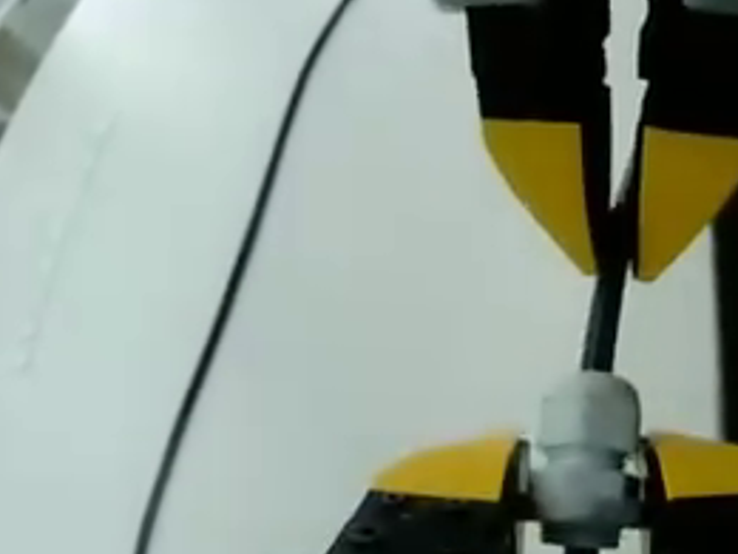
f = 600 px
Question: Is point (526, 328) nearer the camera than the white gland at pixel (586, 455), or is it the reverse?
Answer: Looks like the white gland at pixel (586, 455).

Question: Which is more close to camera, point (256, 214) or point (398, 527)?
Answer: point (398, 527)

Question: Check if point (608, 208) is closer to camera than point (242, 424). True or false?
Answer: true

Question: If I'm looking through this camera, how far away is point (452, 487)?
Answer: Point (452, 487) sits about 9.2 centimetres away.

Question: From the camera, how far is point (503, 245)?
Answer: 25.0 centimetres, roughly.

